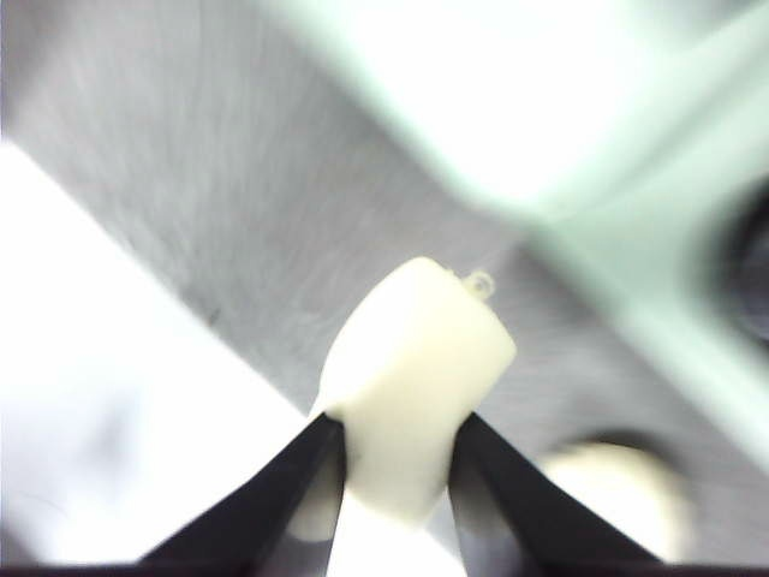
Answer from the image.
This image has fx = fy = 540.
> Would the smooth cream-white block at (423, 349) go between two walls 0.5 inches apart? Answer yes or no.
No.
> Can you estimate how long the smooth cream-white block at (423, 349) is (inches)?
Approximately 1.9 inches.
